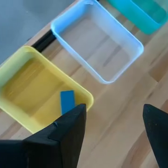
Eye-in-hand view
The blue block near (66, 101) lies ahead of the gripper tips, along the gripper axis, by 0.201 m.
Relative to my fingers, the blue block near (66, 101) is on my left.
